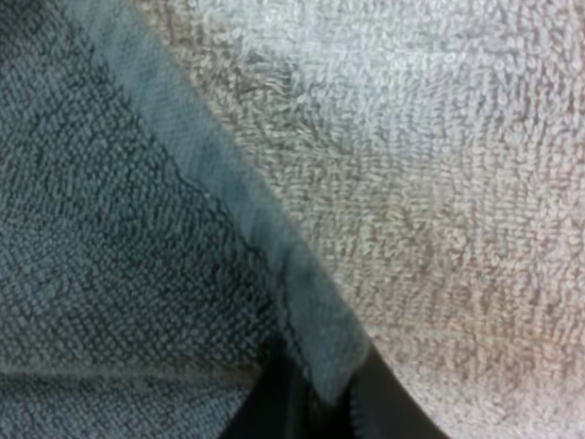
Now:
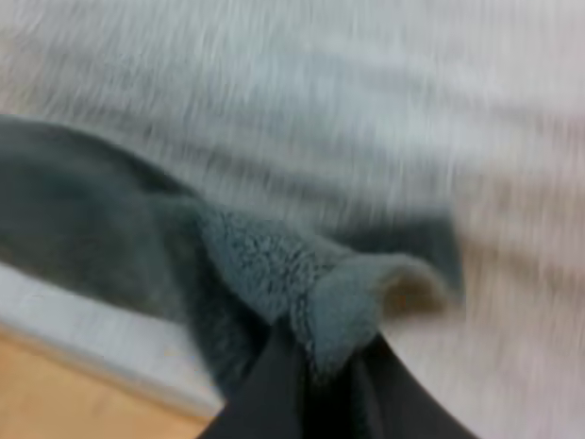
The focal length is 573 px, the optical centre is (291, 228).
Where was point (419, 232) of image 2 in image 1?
out of view
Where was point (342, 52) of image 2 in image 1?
out of view
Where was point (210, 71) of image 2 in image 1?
out of view
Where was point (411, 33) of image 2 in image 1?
out of view
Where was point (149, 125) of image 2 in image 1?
out of view
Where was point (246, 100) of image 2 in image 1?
out of view
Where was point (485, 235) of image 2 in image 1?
out of view
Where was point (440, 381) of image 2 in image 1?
out of view
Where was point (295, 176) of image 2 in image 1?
out of view
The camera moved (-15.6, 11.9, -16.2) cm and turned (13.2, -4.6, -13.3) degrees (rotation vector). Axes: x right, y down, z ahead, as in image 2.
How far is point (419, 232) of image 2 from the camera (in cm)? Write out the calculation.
Same point in image 1: out of view, so can't triangulate
Estimated depth ≈ 32.3 cm
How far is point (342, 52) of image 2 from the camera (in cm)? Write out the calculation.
Same point in image 1: out of view, so can't triangulate
Estimated depth ≈ 33.4 cm
